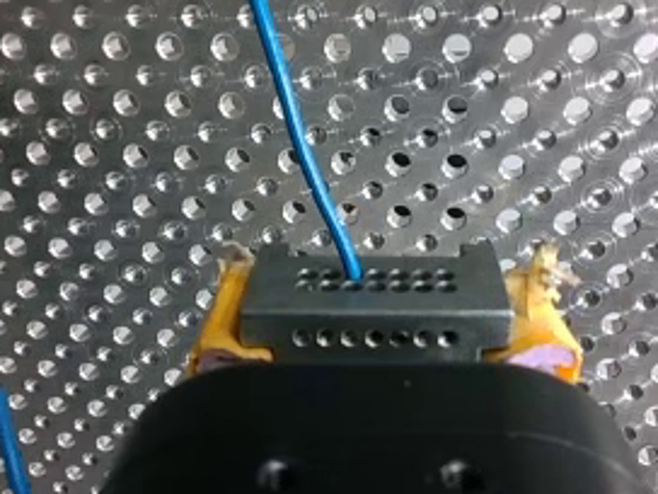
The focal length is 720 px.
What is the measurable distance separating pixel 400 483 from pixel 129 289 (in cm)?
25.0

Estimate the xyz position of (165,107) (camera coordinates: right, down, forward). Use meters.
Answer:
(-0.059, -0.050, 0.265)

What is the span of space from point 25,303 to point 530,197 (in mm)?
215

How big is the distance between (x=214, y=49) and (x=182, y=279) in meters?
0.095

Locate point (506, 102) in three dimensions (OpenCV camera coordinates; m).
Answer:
(0.059, -0.048, 0.238)

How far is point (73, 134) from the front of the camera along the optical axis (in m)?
0.278

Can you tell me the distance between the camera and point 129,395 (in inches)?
12.92

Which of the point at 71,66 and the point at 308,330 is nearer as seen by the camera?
the point at 308,330

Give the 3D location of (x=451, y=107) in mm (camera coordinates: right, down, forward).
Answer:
(41, -47, 243)

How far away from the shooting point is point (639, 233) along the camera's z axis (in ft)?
0.811

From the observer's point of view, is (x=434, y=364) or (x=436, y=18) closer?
(x=434, y=364)

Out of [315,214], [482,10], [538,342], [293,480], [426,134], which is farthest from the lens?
[315,214]

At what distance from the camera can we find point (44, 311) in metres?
0.318

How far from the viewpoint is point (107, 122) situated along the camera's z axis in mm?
274

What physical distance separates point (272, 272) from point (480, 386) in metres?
0.054

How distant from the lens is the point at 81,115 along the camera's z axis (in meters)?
0.274

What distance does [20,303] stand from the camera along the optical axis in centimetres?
31.8

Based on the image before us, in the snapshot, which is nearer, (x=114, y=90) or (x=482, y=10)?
(x=482, y=10)

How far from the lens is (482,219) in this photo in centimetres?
25.7

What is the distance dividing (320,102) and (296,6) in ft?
0.107

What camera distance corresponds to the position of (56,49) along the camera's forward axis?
266 millimetres

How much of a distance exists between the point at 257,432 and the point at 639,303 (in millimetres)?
219

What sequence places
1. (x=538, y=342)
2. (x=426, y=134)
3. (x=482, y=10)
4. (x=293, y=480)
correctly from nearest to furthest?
(x=293, y=480) < (x=538, y=342) < (x=482, y=10) < (x=426, y=134)
